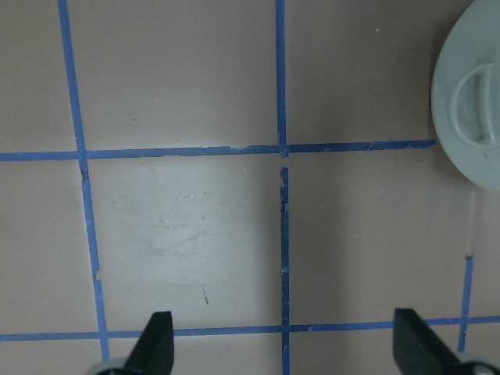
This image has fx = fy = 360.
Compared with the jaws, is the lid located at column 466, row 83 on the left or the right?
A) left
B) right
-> B) right
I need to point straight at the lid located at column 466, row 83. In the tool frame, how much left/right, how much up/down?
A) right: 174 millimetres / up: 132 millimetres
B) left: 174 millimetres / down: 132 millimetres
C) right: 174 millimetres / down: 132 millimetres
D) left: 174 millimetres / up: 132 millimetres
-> A) right: 174 millimetres / up: 132 millimetres
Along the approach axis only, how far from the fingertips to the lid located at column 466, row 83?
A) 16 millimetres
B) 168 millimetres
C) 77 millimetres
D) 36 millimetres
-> B) 168 millimetres
